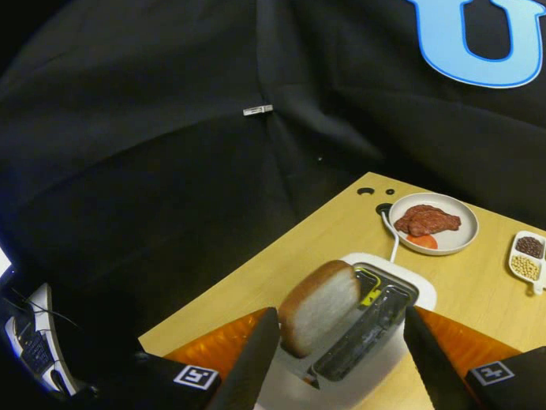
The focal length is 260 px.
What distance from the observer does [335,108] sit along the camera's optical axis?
2.449ft

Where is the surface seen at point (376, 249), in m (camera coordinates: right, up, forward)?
(0.202, -0.101, 0.475)

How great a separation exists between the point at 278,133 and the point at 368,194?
39.5cm

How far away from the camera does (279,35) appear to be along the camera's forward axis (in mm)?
683

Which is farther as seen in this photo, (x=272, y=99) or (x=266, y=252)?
(x=272, y=99)

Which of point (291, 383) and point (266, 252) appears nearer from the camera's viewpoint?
point (291, 383)

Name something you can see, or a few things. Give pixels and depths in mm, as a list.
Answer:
- light wooden table [503, 306]: 265 mm
- round plate [455, 238]: 435 mm
- white toaster [338, 361]: 167 mm

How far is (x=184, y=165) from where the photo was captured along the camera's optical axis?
2.305 feet

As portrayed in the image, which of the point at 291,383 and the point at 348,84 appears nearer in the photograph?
the point at 291,383

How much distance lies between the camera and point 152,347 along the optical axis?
14.57 inches

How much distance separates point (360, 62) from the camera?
1.924 feet

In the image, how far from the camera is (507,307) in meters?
0.26

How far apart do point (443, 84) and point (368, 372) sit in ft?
2.14

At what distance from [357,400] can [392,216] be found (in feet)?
1.54

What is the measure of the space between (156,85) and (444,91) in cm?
72.7

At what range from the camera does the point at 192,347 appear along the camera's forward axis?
97 mm

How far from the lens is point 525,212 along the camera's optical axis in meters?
0.42

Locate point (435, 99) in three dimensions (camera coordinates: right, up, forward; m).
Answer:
(0.372, 0.306, 0.486)
